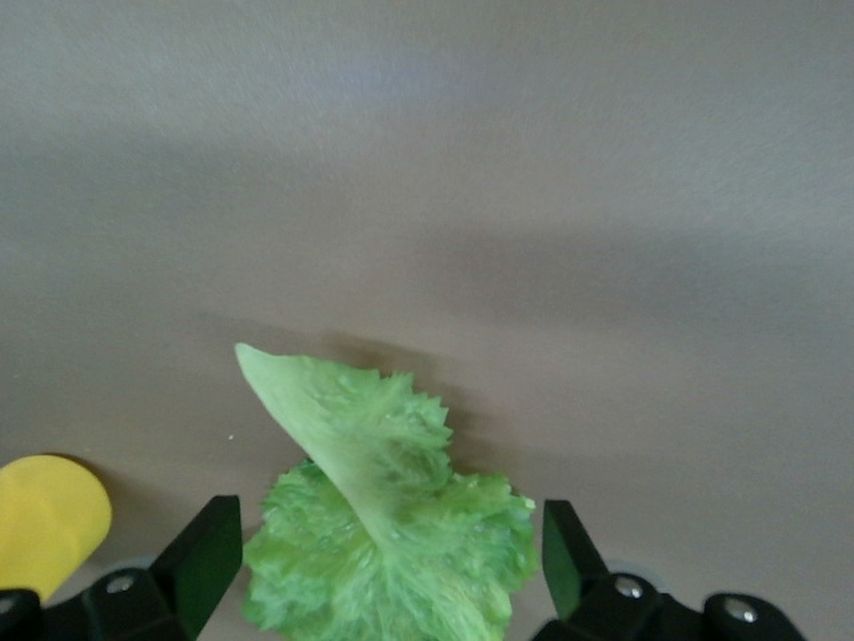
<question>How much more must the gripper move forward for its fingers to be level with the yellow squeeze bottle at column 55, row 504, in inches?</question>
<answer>Approx. 0.8 inches</answer>
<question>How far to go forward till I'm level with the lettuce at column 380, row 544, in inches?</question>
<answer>Approx. 0.5 inches</answer>
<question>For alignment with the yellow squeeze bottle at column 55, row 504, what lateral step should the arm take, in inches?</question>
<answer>Left: 4.9 inches</answer>
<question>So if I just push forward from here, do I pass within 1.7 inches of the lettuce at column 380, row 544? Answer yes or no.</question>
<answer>Yes</answer>
